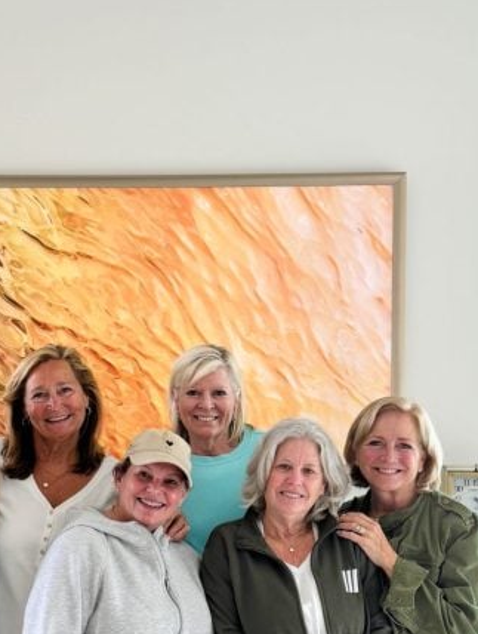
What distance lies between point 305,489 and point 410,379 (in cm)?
109

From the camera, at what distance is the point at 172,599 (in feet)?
7.29

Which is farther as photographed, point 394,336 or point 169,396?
point 394,336

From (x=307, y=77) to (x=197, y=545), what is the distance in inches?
57.6

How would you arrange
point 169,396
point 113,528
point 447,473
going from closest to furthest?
1. point 113,528
2. point 169,396
3. point 447,473

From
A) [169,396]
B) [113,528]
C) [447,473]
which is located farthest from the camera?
[447,473]

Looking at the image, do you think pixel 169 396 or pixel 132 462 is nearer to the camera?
pixel 132 462

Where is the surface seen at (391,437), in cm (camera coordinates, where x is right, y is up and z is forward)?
(32, -25, 253)

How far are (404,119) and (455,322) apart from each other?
1.85 ft

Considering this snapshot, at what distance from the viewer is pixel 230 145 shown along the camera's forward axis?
3.38m

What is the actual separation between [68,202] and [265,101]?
0.60 metres

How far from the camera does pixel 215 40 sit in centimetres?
340

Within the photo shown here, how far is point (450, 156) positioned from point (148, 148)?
816 mm

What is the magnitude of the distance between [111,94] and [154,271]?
494mm

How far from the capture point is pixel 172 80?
3.39m

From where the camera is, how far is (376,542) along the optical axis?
240cm

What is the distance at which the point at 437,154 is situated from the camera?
339cm

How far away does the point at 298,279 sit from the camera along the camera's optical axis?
3.36 m

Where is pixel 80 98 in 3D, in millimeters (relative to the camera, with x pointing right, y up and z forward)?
(-436, 589, 3364)

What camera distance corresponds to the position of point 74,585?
84.3 inches

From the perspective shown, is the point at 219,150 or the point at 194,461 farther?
the point at 219,150

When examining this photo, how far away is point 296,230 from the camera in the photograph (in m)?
3.36

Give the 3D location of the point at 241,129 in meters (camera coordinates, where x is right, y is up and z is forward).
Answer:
(0.00, 0.50, 3.39)
